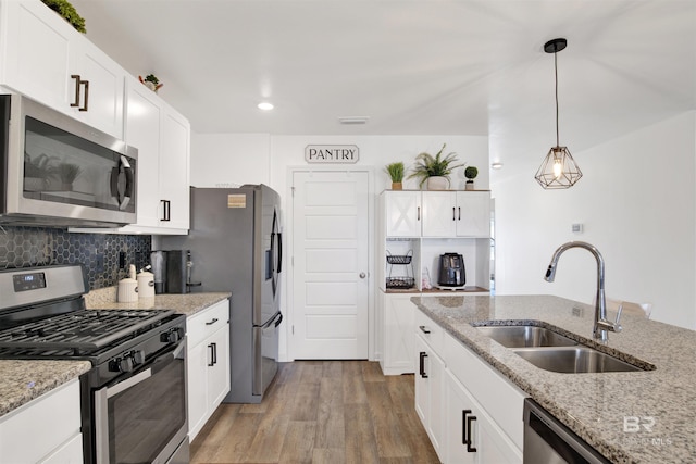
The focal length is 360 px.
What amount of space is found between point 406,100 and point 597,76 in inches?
52.9

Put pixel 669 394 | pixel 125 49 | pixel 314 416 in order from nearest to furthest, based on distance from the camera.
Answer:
pixel 669 394 → pixel 125 49 → pixel 314 416

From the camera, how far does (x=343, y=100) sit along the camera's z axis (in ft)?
9.69

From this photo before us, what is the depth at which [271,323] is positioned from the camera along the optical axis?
312 cm

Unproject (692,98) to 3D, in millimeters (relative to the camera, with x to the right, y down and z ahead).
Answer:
(2805, -1090, 2900)

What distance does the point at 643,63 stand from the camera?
91.4 inches

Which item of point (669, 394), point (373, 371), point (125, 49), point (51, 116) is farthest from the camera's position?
point (373, 371)

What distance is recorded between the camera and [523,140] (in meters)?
4.16

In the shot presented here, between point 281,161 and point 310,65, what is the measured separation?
168 cm

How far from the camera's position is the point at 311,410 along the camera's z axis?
108 inches

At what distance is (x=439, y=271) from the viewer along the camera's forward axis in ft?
12.4

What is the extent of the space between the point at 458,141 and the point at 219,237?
2.73 metres

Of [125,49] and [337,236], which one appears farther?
[337,236]

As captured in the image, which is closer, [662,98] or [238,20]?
[238,20]

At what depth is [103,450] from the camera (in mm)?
1245

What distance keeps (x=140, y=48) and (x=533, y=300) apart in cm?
293

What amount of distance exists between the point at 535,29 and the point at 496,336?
65.3 inches

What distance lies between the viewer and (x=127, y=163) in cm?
177

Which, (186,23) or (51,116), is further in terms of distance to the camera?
(186,23)

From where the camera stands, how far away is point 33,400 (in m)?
0.99

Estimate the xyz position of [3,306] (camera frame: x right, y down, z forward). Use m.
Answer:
(-1.42, 0.31, 1.47)

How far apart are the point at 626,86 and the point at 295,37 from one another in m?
2.48

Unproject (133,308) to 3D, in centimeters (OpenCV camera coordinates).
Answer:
(-126, 45, 209)
